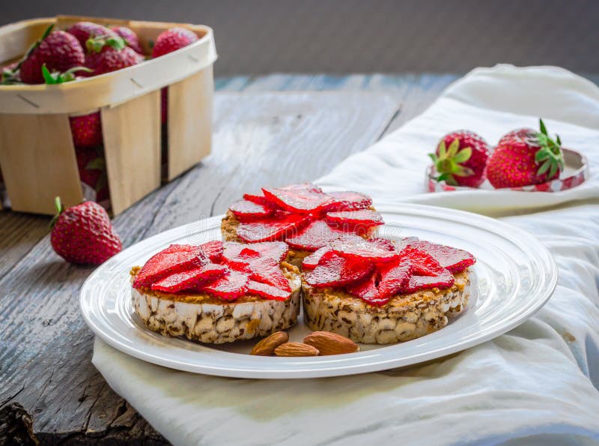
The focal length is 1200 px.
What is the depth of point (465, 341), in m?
0.519
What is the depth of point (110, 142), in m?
0.764
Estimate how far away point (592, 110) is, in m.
0.910
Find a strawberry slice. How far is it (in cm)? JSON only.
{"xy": [190, 278], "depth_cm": 54.0}
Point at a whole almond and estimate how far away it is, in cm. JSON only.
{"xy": [331, 343], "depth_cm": 52.8}
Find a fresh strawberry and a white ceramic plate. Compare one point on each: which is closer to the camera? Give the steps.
Fresh strawberry: at (525, 159), depth ~ 74.4 cm
White ceramic plate: at (484, 316), depth ~ 54.6 cm
Compare the depths: 54.6 < 74.4
Closer: white ceramic plate
